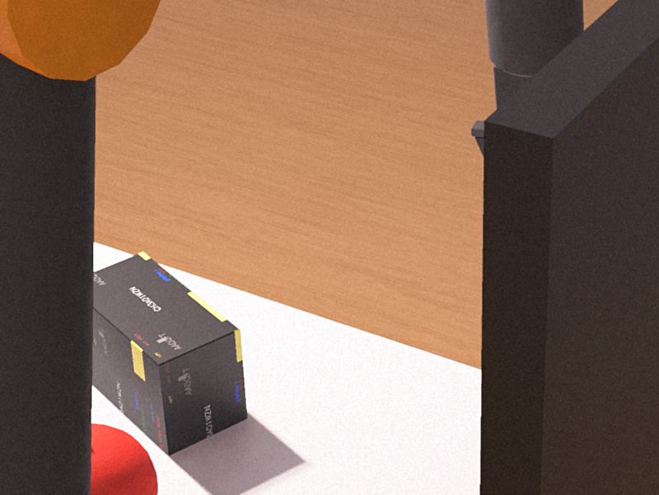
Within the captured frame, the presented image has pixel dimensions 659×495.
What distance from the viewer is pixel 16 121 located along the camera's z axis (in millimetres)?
706

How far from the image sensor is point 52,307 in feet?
2.46

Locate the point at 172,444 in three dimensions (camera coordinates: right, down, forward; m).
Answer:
(-0.103, 0.129, 1.147)

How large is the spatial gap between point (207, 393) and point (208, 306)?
0.192ft

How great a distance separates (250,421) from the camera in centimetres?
117.9

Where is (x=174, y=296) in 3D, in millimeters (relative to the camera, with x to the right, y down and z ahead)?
(-104, 33, 1175)

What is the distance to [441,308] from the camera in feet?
8.66

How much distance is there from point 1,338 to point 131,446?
0.32m

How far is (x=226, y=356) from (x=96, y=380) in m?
0.12

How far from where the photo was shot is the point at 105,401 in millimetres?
1203

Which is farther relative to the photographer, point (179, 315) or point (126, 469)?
point (179, 315)

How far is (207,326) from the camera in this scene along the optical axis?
3.753 feet

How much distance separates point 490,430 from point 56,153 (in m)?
0.28

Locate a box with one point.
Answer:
(165, 355)

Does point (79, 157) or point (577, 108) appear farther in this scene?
point (79, 157)

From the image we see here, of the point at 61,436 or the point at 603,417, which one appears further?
the point at 61,436

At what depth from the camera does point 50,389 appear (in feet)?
2.51

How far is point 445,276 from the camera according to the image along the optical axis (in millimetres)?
2712
